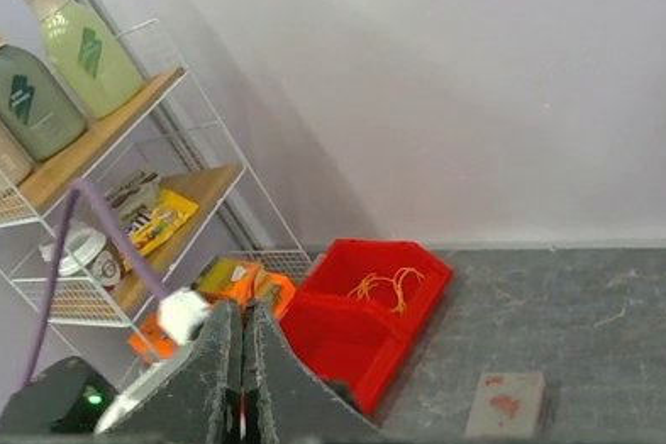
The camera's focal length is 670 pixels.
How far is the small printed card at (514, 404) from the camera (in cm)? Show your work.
Real size ~ 6.8 cm
Opposite edges: (472, 403), (540, 406)
Size in pixels = sqrt((540 - 472)**2 + (406 - 403)**2) = 68 px
Depth = focal length * real size / size in pixels = 670 * 6.8 / 68 = 67.0 cm
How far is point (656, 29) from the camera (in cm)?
65.3
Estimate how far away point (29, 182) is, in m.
0.81
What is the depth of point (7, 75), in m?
0.79
